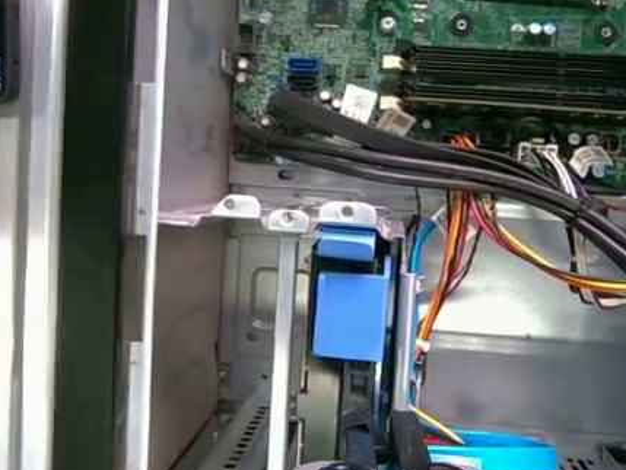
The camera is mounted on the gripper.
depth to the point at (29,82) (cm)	34.8
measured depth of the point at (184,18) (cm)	24.6
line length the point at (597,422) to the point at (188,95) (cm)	28.1
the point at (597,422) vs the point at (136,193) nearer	point at (136,193)
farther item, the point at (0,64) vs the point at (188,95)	point at (0,64)
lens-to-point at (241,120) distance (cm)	30.1
